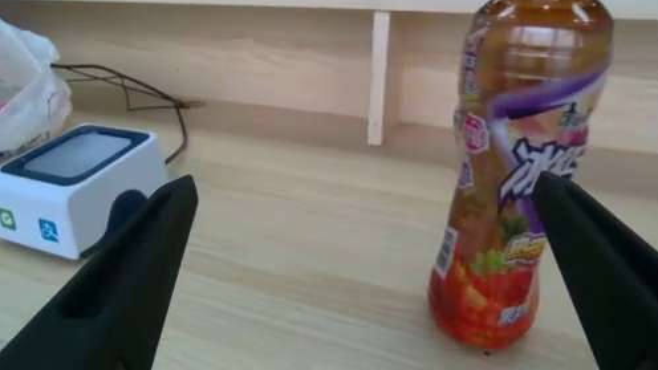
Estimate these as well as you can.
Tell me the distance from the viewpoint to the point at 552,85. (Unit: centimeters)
17.6

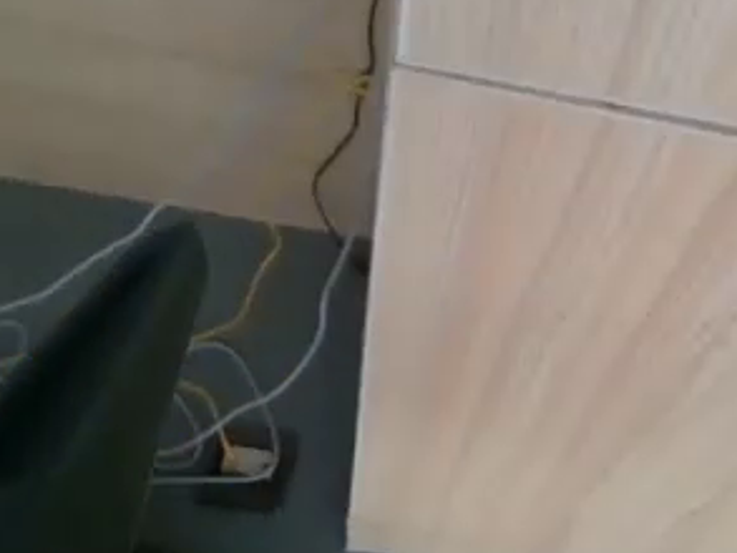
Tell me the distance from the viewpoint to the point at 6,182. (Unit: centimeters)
136.2

